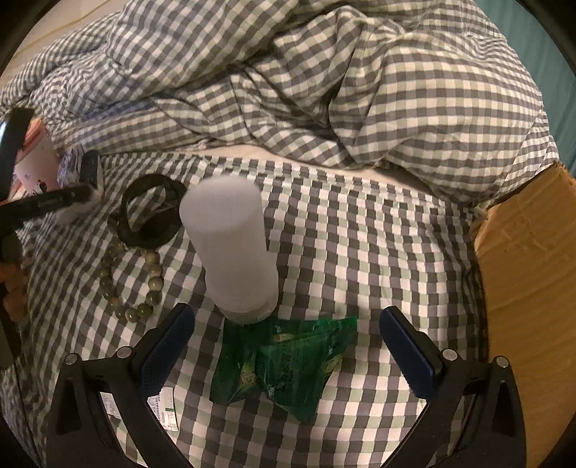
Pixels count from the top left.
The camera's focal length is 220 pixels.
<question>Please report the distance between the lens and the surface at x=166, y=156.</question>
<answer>~23.3 cm.</answer>
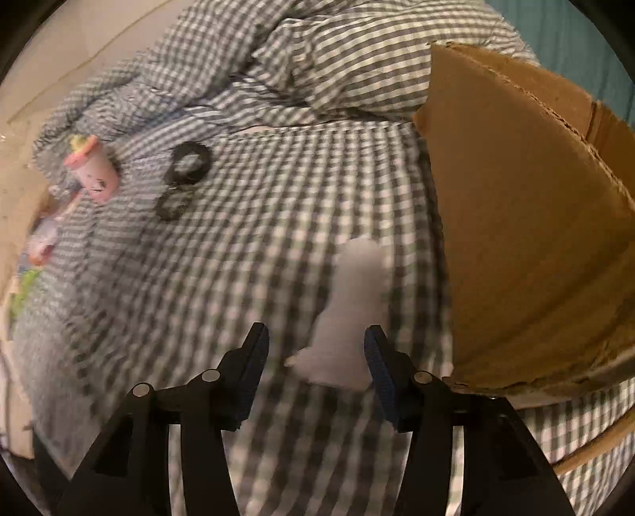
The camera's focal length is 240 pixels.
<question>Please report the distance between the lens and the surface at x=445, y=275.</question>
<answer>~16.5 cm.</answer>
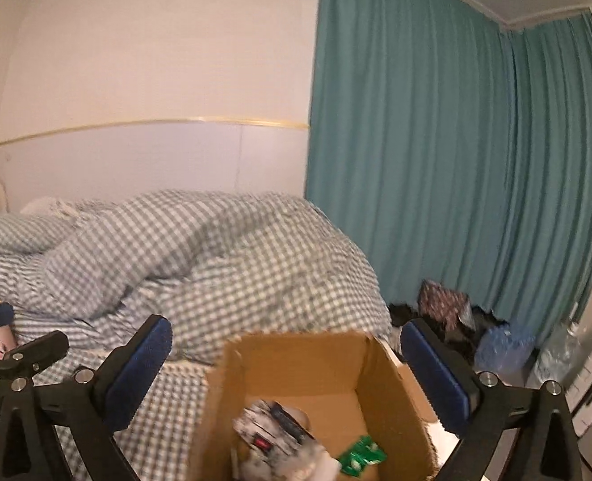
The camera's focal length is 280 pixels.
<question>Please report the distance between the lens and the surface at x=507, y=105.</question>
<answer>~143.5 cm.</answer>
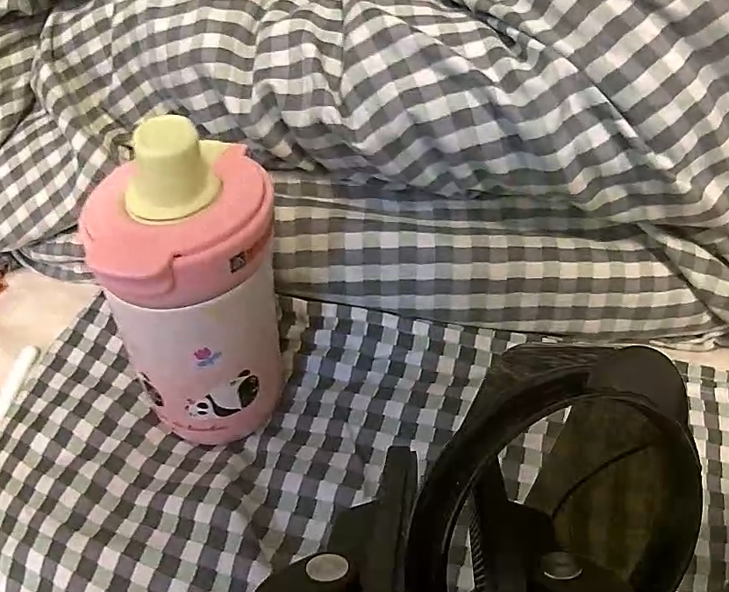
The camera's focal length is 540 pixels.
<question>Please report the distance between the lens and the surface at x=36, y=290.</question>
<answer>~36.9 cm.</answer>
